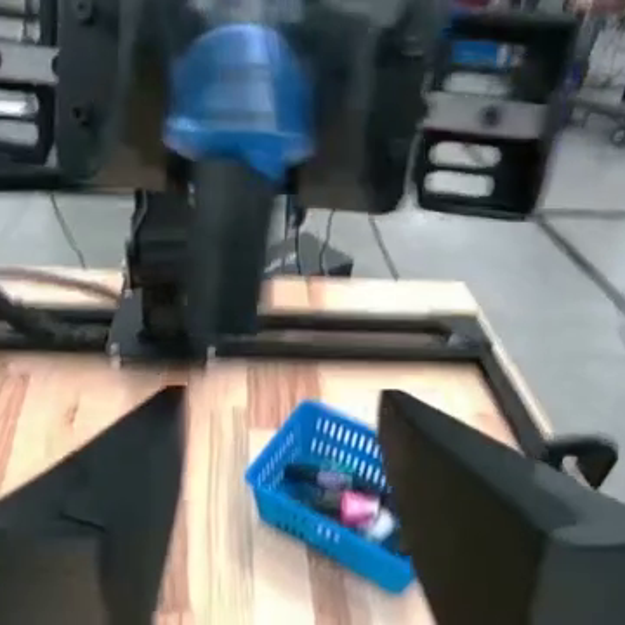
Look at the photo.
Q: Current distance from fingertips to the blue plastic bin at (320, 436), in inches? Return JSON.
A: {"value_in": 16.6}
